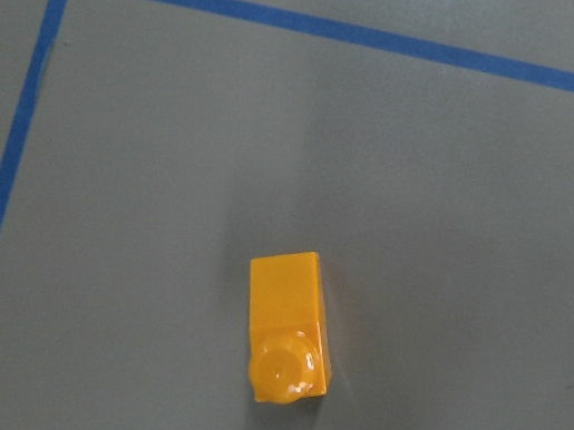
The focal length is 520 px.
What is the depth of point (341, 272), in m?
0.261
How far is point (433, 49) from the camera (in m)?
0.269
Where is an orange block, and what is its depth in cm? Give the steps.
Location: (288, 368)
Endpoints: (250, 332), (324, 324)
Apparent size = sqrt((324 - 250)^2 + (332 - 324)^2) = 74 px
True size: about 3.2 cm
Distance from the camera = focal length * true size / apparent size = 520 * 3.2 / 74 = 22.5 cm
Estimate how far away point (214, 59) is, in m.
0.269
